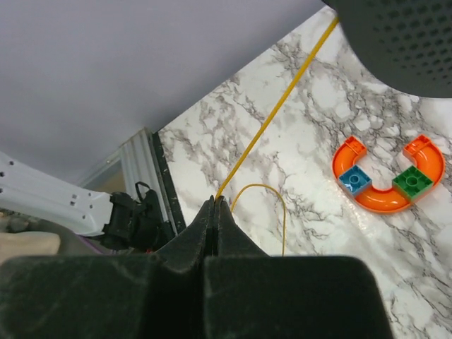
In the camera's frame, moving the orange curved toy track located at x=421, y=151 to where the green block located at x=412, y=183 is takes 0.028 m left, 0.044 m down and 0.023 m back.
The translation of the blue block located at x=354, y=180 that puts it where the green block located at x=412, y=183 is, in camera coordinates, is 0.059 m right, 0.003 m down and 0.036 m back.
